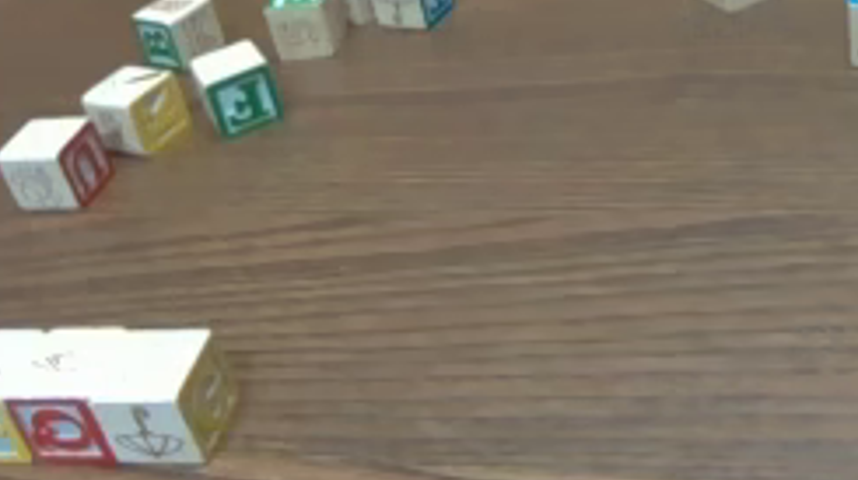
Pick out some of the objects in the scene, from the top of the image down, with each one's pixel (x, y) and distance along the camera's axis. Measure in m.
- white letter block: [236, 85]; 0.510 m
- white letter block: [138, 110]; 0.508 m
- white letter block: [169, 397]; 0.333 m

